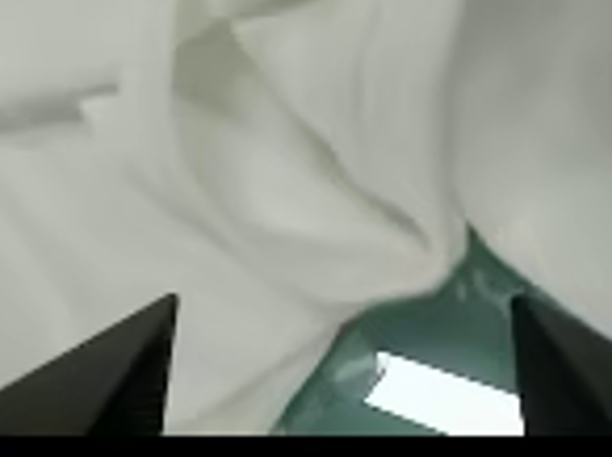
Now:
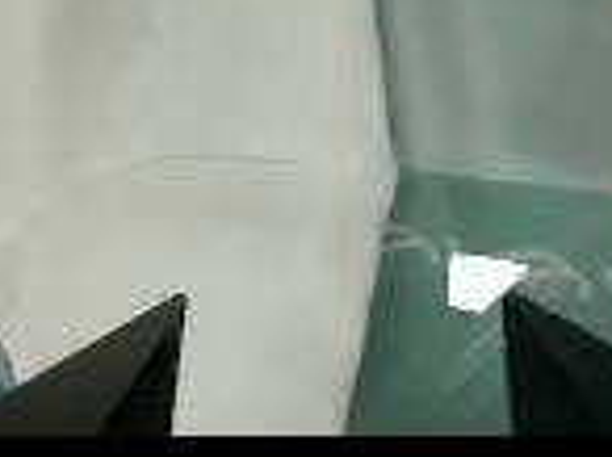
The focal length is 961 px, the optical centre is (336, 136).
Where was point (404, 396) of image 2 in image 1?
out of view
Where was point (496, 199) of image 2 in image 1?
out of view
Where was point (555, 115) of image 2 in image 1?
out of view
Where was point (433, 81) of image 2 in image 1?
out of view
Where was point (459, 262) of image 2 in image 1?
out of view
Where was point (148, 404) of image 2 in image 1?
on the gripper
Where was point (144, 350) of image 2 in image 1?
on the gripper
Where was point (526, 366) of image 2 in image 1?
on the gripper
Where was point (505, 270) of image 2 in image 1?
out of view
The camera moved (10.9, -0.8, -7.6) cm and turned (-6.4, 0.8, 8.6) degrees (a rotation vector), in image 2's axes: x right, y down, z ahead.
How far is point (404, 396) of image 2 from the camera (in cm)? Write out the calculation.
Match in image 1: out of view, so can't triangulate
Depth: about 23.1 cm
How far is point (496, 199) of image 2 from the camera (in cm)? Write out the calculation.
Match in image 1: out of view, so can't triangulate
Depth: about 18.2 cm
